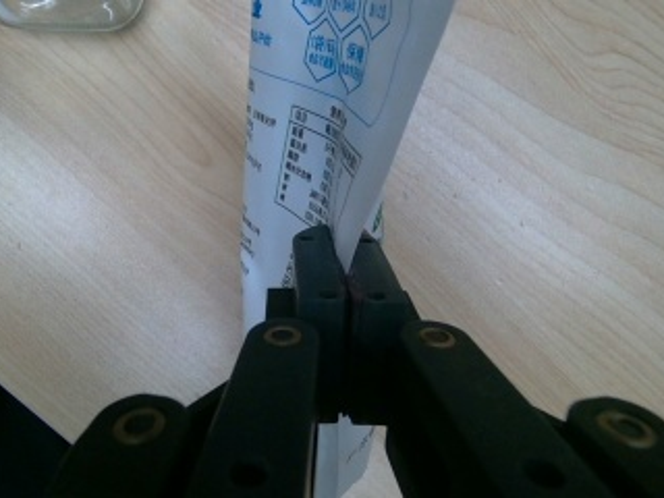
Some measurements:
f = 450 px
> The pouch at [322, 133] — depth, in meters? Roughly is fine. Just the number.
0.11
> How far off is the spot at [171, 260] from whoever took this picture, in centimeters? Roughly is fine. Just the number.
19
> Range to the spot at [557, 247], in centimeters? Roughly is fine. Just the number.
21
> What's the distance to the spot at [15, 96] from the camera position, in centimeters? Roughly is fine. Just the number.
18
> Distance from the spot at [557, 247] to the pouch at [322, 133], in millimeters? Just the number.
147
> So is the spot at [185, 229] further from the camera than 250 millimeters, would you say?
nope
